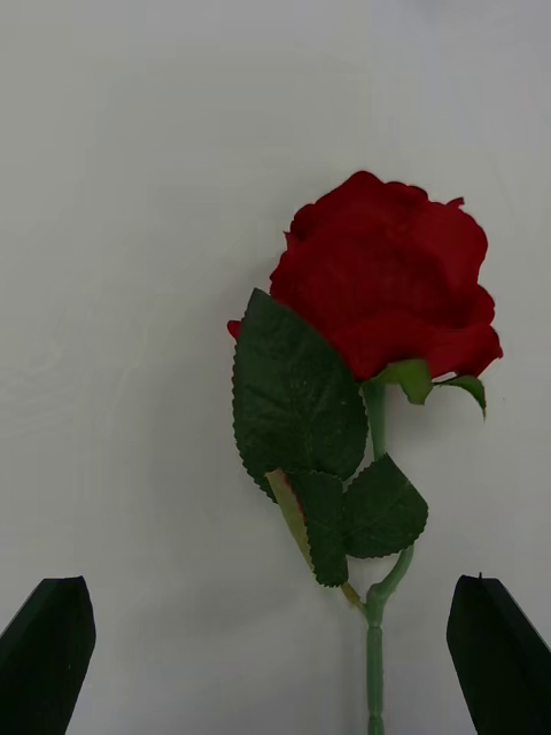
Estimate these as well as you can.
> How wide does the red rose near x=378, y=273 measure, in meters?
0.066 m, roughly.
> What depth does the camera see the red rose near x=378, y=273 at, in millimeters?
The camera is 135 mm from the red rose near x=378, y=273.
